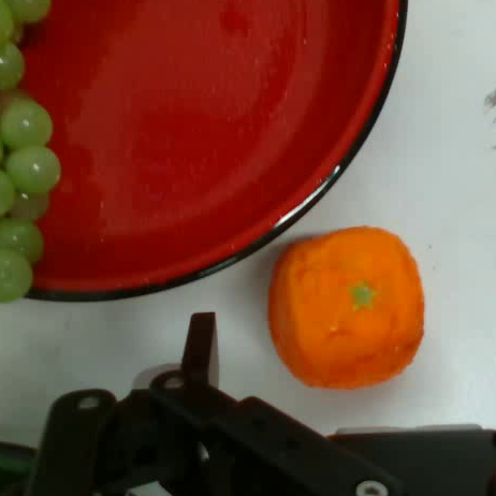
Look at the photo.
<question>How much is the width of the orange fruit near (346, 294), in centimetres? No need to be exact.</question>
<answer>5 cm</answer>
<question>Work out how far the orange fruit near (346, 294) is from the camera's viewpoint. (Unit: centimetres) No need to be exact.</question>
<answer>21 cm</answer>
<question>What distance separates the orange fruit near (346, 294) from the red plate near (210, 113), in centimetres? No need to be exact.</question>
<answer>10 cm</answer>
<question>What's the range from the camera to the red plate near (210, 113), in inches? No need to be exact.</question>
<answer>11 in</answer>
